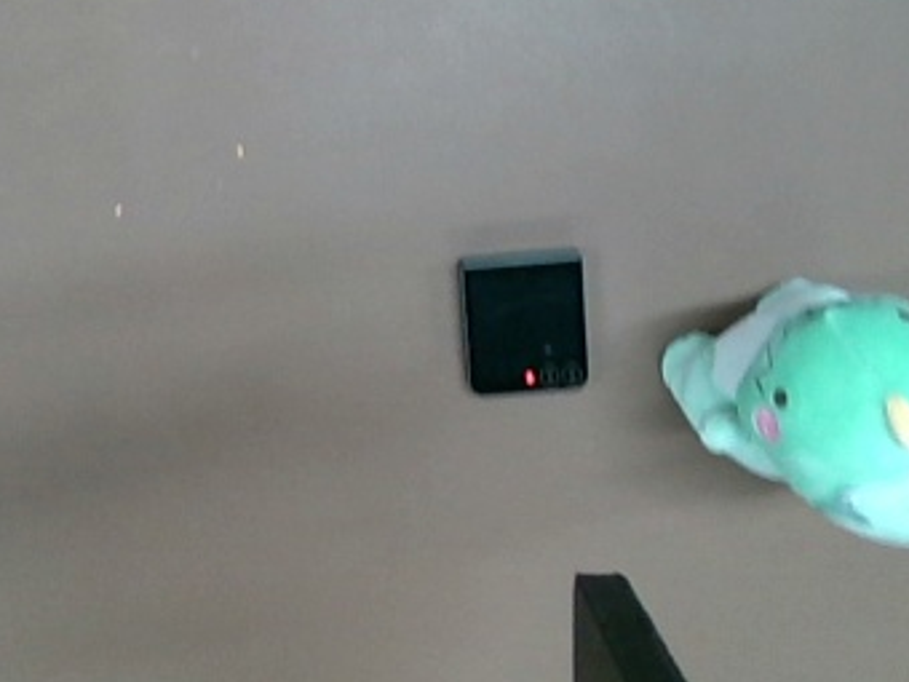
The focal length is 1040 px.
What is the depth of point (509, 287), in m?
0.62
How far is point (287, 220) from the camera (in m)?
0.62
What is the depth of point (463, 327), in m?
0.62
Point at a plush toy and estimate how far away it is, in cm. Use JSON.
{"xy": [832, 391], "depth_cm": 45.1}
